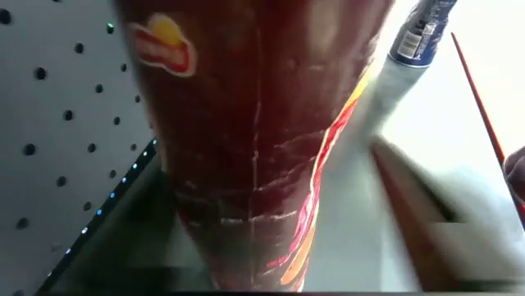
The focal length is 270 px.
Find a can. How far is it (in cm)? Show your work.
Location: (414, 46)
Edges: (406, 21), (441, 38)
Size in pixels = √((441 - 406)² + (38 - 21)²) = 39 px
True size ≈ 5.3 cm
Depth = focal length · true size / size in pixels = 270 · 5.3 / 39 = 36.7 cm
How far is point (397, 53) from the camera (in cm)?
39.9
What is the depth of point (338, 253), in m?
0.214
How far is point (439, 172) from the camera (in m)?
0.271
